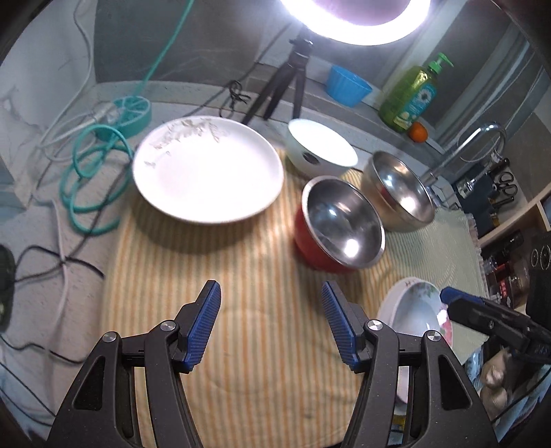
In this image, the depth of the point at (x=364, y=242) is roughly 24.3 centimetres.
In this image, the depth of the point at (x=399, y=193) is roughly 33.0 centimetres.
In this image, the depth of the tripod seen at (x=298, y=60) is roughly 24.3 centimetres.
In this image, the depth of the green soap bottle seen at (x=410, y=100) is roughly 37.1 centimetres.
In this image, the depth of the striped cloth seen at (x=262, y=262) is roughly 22.3 centimetres.
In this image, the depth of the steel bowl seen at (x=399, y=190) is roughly 33.0 centimetres.
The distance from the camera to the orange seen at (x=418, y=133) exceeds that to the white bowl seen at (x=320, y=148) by 21.1 centimetres.
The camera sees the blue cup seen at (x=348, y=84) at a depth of 35.8 centimetres.
